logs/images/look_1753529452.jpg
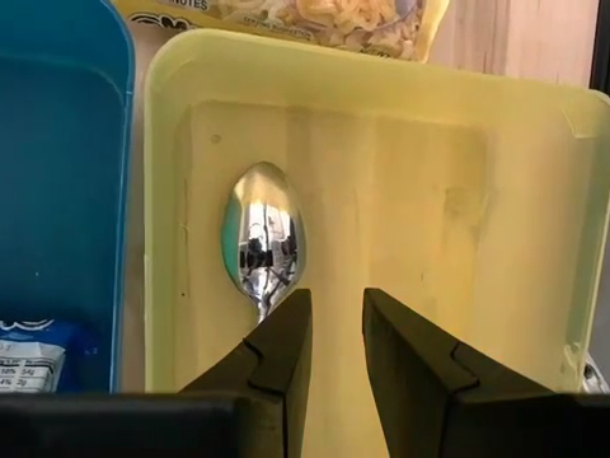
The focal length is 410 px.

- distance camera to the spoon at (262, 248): 177 mm
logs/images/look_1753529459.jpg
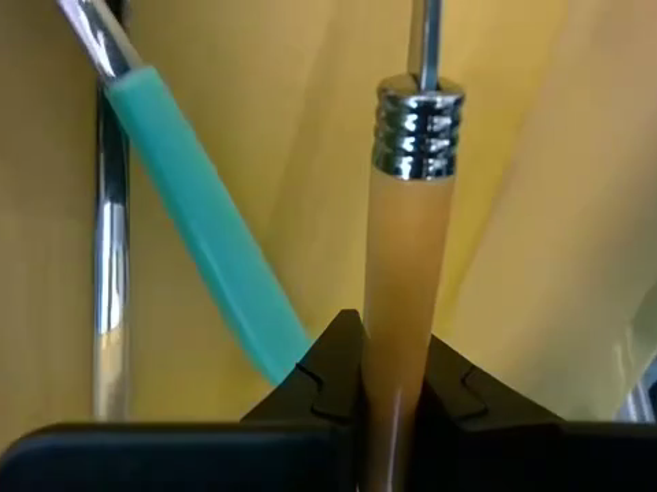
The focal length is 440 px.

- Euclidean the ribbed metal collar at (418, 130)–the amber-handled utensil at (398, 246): 15 mm
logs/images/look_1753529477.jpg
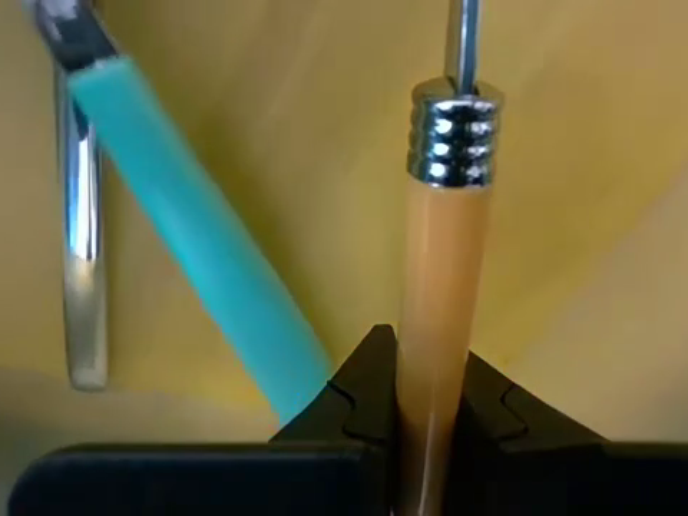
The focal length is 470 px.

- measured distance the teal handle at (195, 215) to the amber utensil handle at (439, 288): 48 mm
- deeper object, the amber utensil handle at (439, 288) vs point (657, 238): point (657, 238)
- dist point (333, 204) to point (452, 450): 55 mm
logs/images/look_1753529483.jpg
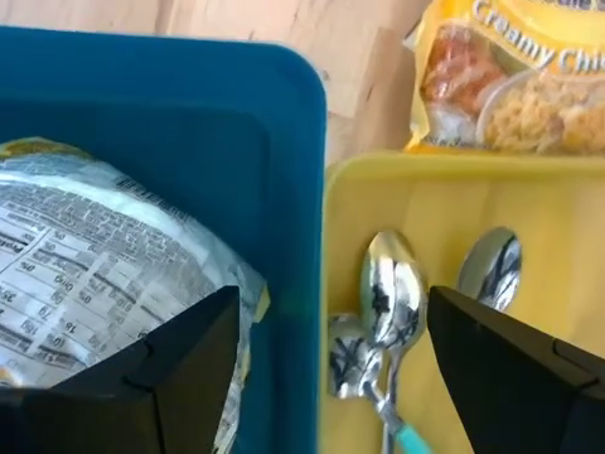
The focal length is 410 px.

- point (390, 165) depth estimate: 209 mm
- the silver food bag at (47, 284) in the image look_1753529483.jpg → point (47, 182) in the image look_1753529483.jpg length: 39 mm
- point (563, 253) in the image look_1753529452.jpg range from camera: 203 mm
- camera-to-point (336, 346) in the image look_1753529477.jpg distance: 132 mm
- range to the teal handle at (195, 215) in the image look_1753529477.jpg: 84 mm
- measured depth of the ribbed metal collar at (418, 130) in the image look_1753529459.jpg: 54 mm
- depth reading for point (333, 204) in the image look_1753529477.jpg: 102 mm
